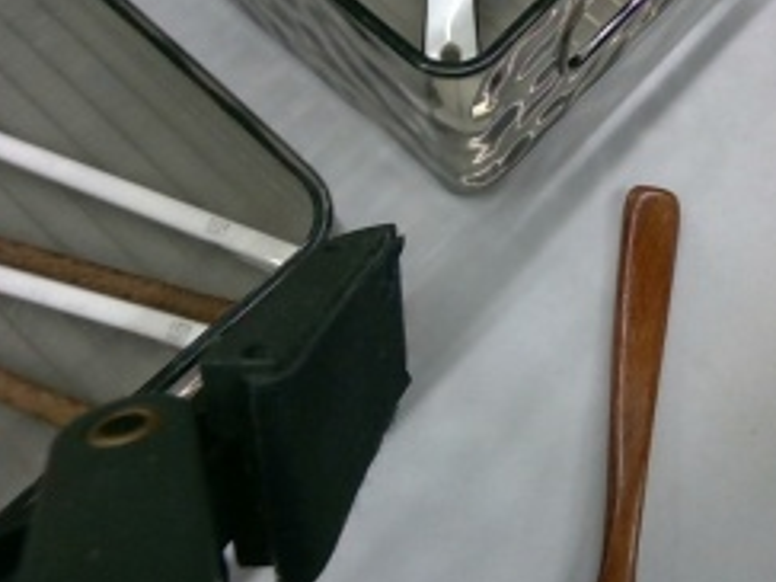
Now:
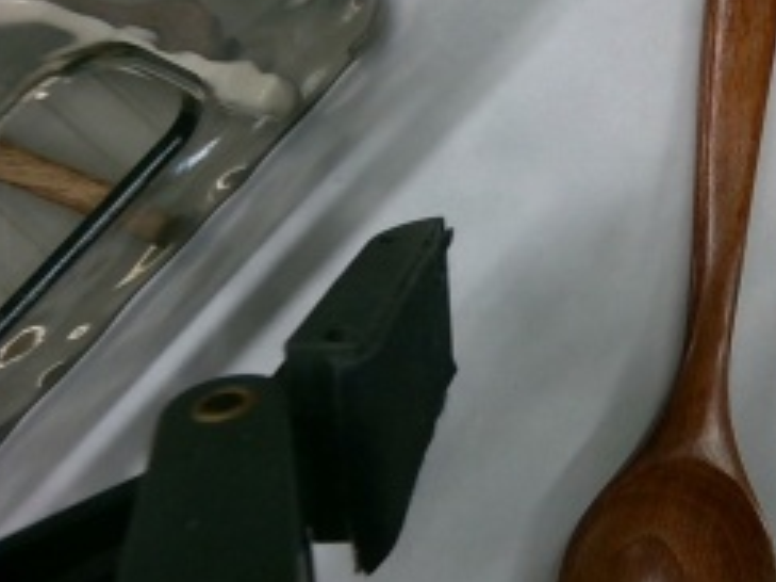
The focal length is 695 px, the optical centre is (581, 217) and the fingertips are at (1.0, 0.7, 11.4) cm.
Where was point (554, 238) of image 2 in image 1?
[503, 474]
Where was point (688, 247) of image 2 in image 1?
[604, 482]
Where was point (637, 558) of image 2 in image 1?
out of view
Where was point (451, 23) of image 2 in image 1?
[433, 310]
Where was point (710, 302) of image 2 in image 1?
[620, 528]
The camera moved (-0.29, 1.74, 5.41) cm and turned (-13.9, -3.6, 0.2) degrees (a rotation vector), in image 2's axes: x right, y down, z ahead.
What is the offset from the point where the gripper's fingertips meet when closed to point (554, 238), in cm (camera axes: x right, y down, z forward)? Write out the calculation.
Match in image 1: (503, 474)
Lens distortion: small
Without the rotation = (503, 474) rotated by (13.9, 3.6, -0.2) degrees = (551, 294)
Parallax in y = 294 − 238 = 56 px
Pixels from centre = 294 − 217 = 77 px
Depth = (focal length × move down − pixels from centre × move ahead) / parallax = (695 × 1.74 − 77 × 5.41) / 56 = (1209.3 − 416.57) / 56 = 792.73 / 56 = 14.2 cm
Right of the camera = (x − centre x) × depth / focal length = (554 − 581) × 14.2 / 695 = -0.6 cm
Down from the camera = (y − centre y) × depth / focal length = (238 − 217) × 14.2 / 695 = 0.4 cm
From the fingertips = (right, down, depth) − fingertips = (-0.6, 0.4, 14.2) − (1.0, 0.7, 11.4) = (-1.6, -0.3, 2.8) cm
If I closed now, would that point be between the fingertips? no
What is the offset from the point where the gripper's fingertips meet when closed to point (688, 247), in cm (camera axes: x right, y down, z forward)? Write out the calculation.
Match in image 1: (604, 482)
Lens distortion: small
Without the rotation = (604, 482) rotated by (13.9, 3.6, -0.2) degrees = (646, 302)
Parallax in y = 302 − 247 = 55 px
Pixels from centre = 302 − 217 = 85 px
Depth = (focal length × move down − pixels from centre × move ahead) / parallax = (695 × 1.74 − 85 × 5.41) / 55 = (1209.3 − 459.85) / 55 = 749.45 / 55 = 13.6 cm
Right of the camera = (x − centre x) × depth / focal length = (688 − 581) × 13.6 / 695 = 2.1 cm
Down from the camera = (y − centre y) × depth / focal length = (247 − 217) × 13.6 / 695 = 0.6 cm
From the fingertips = (right, down, depth) − fingertips = (2.1, 0.6, 13.6) − (1.0, 0.7, 11.4) = (1.1, -0.1, 2.2) cm
If I closed now, would that point be between the fingertips? no
